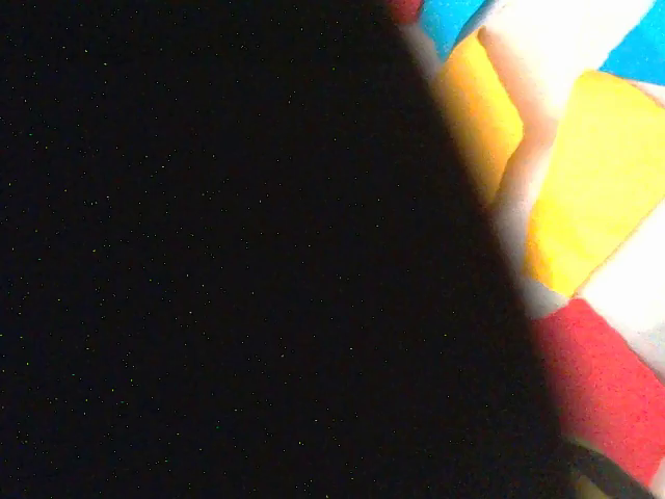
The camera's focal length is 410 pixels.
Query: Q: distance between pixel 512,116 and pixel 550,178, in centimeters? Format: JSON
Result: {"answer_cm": 2.3}
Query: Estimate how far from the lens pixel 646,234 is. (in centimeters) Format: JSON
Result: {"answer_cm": 10.7}
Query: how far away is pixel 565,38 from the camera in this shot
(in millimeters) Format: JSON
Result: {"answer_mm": 125}
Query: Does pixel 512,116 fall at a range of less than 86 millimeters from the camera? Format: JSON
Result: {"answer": false}
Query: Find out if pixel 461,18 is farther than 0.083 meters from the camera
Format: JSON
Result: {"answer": true}
